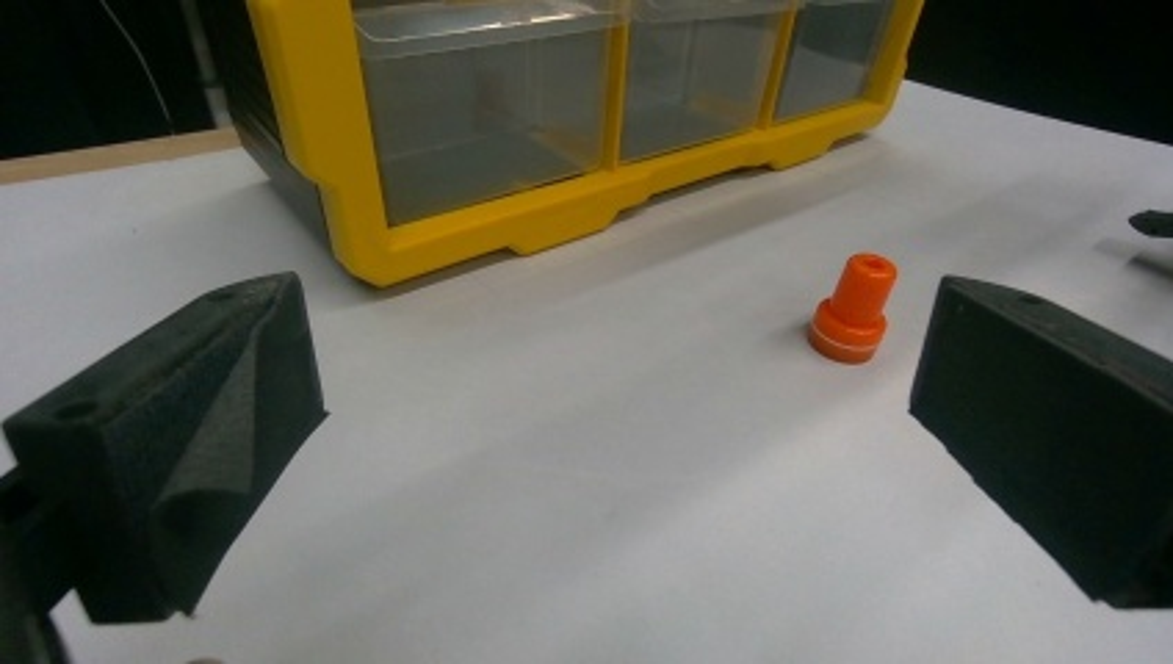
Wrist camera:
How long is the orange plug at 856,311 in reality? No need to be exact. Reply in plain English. I'd guess 4 centimetres.
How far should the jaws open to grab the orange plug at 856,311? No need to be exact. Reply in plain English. Looks like 2 centimetres.
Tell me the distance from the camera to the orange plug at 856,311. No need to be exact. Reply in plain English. Its depth is about 22 centimetres.
